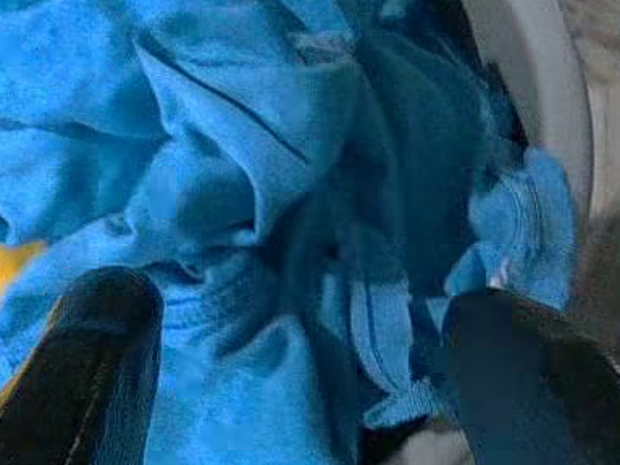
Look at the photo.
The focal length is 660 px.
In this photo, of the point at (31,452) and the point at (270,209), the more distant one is the point at (270,209).
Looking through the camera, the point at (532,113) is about twenty-two centimetres away.
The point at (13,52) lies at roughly nineteen centimetres from the camera.
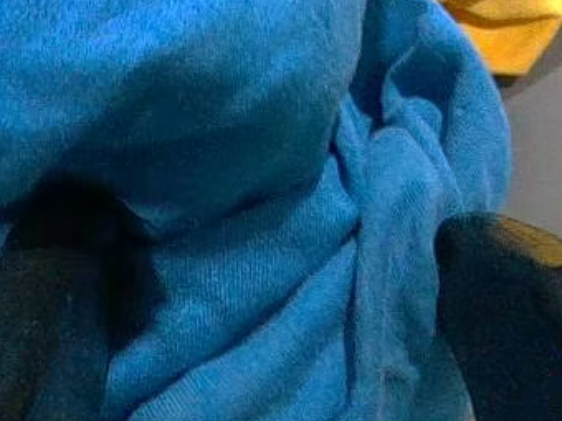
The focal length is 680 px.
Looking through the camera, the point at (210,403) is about nine centimetres away.
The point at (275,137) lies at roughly nine centimetres from the camera.
